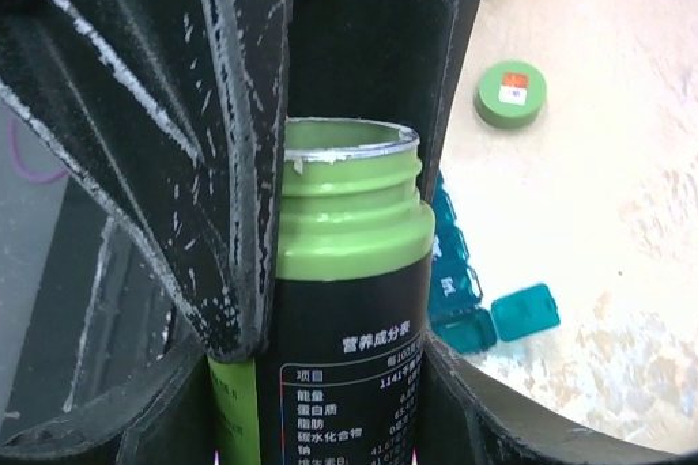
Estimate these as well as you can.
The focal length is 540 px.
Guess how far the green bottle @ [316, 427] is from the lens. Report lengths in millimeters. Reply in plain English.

103 mm.

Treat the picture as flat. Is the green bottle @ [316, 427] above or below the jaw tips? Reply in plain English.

The green bottle @ [316, 427] appears below the jaw tips in the picture.

